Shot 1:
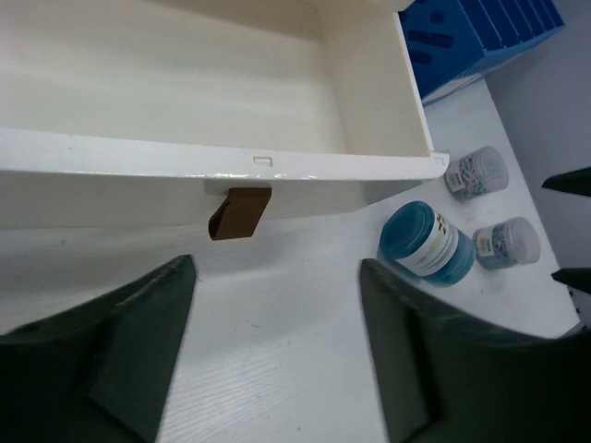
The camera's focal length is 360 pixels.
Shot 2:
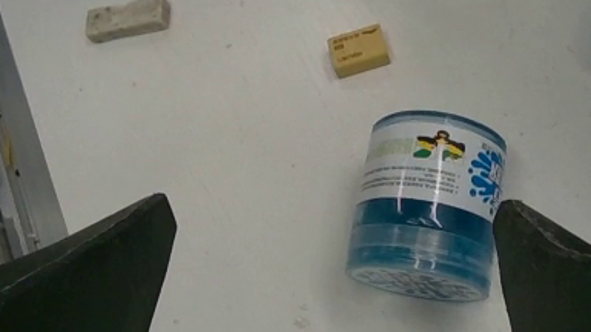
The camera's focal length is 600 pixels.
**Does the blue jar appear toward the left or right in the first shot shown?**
Right.

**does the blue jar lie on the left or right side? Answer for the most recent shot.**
Right.

